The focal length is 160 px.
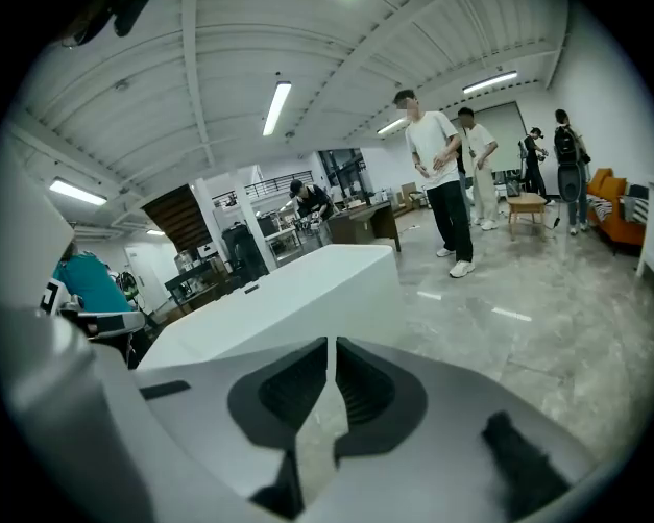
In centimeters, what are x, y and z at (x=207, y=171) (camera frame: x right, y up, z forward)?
(-271.2, 202.7, 277.9)

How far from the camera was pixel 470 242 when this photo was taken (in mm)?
1174

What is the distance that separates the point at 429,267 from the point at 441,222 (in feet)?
1.722

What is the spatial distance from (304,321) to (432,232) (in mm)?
2830

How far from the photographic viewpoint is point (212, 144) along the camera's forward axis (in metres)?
2.273

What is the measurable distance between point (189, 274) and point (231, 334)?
3073 mm

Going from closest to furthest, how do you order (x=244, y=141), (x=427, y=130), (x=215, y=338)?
1. (x=215, y=338)
2. (x=427, y=130)
3. (x=244, y=141)

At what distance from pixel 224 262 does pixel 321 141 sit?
4.268 m

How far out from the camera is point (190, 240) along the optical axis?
3.638 m

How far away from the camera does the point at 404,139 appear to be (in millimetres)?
4072

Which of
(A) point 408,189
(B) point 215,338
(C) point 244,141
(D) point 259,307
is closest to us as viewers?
(B) point 215,338

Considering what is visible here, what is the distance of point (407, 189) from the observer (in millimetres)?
4824

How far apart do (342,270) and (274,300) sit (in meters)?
0.351

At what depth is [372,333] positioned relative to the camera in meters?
0.775

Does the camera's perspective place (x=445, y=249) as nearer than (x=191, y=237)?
Yes

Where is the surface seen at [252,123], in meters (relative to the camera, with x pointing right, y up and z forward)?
(-1.418, 2.611, 2.260)

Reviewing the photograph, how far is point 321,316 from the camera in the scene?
1.972 feet

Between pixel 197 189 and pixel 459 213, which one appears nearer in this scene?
pixel 459 213

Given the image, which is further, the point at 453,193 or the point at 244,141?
the point at 244,141

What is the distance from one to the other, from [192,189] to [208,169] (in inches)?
34.81

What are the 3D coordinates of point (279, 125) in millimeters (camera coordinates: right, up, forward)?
(-1034, 2879, 2655)

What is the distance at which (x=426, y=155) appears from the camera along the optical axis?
121.1 centimetres

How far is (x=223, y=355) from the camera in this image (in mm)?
432
